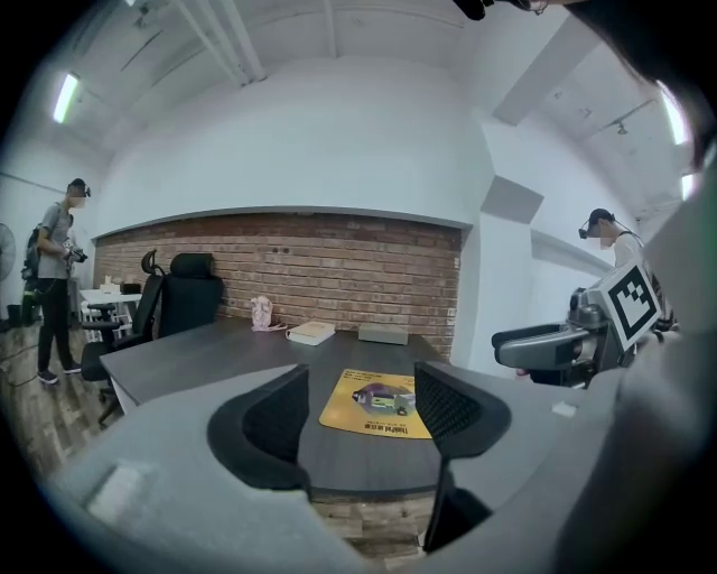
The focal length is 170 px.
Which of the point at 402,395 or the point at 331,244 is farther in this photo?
the point at 331,244

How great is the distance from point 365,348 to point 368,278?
0.391m

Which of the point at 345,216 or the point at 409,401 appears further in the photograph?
the point at 345,216

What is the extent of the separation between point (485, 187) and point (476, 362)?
0.938m

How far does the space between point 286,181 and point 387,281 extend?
80.9 centimetres

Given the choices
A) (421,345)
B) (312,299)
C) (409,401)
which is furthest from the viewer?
(312,299)

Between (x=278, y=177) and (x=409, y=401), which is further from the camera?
(x=278, y=177)

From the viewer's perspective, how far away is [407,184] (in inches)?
32.08

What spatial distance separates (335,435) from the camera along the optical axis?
26.0 centimetres

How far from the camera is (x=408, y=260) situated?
37.66 inches

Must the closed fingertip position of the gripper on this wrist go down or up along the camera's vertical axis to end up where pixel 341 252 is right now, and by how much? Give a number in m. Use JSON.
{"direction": "up", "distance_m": 0.223}

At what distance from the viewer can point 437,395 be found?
67mm

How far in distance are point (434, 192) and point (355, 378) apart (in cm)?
95.2

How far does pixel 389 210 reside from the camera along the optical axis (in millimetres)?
817

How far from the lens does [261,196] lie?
0.814 metres

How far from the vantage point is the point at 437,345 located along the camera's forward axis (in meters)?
0.959

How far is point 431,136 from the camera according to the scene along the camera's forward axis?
812 mm

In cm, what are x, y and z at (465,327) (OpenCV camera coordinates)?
(58.8, 25.9, 85.4)

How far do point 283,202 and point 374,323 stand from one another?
32.94 inches

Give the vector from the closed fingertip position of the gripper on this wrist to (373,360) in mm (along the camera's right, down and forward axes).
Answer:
(37, 245, 499)

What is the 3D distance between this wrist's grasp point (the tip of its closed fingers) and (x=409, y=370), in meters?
0.525

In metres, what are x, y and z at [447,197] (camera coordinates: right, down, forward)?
(0.474, -0.467, 0.819)

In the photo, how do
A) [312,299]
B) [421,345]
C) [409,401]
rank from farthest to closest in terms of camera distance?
[312,299] > [421,345] > [409,401]

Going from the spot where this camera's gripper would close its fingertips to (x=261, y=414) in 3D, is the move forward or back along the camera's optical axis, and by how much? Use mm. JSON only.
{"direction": "back", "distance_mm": 60}

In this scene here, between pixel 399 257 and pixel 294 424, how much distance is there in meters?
0.947

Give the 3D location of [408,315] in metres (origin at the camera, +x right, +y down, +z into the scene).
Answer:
(0.273, 0.195, 0.957)

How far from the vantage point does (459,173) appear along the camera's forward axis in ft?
2.686
